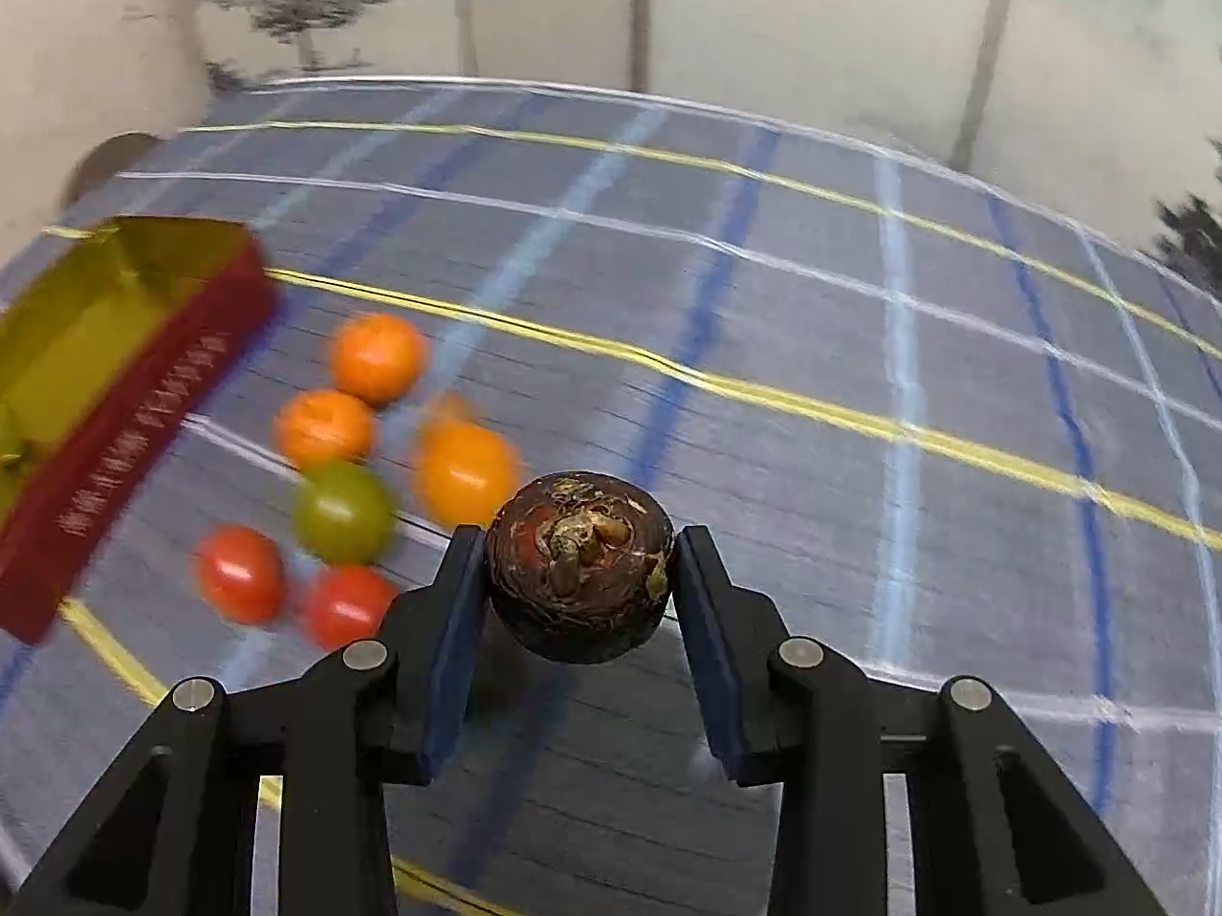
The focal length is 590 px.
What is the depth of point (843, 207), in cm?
36.1
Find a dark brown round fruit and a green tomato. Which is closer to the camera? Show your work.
Dark brown round fruit: at (578, 581), depth ≈ 10.2 cm
Green tomato: at (343, 511), depth ≈ 17.5 cm
Depths: 10.2 < 17.5
Closer: dark brown round fruit
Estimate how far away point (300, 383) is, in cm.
25.4
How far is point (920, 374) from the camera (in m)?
0.25
